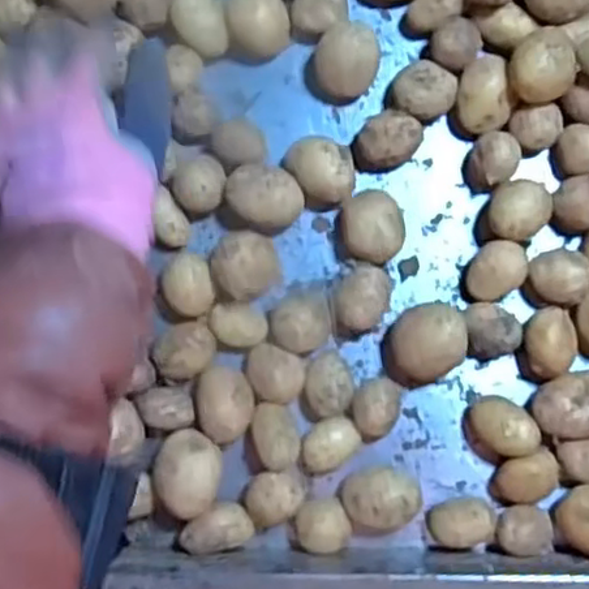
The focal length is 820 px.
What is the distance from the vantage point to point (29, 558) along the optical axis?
1.090ft

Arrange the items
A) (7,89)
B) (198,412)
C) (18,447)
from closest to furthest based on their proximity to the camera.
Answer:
1. (18,447)
2. (7,89)
3. (198,412)

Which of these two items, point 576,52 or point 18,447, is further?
point 576,52

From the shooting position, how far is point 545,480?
20.04 inches

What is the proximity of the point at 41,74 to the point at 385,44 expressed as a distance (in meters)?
0.23

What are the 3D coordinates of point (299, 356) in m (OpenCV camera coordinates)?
(0.003, 0.039, 0.532)

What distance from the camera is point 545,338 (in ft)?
1.67

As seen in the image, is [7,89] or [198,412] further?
[198,412]

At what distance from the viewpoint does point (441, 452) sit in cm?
53.6

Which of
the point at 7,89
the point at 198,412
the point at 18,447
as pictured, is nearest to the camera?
the point at 18,447

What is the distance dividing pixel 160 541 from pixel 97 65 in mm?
303

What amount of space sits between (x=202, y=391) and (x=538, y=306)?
22.1cm

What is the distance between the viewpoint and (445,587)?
0.49 m

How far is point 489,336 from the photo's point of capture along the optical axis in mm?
514

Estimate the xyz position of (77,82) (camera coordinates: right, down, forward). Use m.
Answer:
(-0.123, -0.120, 0.453)

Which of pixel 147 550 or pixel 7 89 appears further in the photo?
pixel 147 550

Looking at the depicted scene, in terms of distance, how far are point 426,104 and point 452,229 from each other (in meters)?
0.09

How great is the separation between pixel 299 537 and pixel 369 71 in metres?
0.30

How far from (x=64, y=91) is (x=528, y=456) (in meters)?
0.35

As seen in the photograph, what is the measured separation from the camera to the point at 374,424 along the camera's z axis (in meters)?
0.53

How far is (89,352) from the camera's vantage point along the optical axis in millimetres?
396

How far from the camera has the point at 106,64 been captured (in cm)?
46.8

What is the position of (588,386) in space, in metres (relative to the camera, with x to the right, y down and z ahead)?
(0.178, 0.055, 0.503)
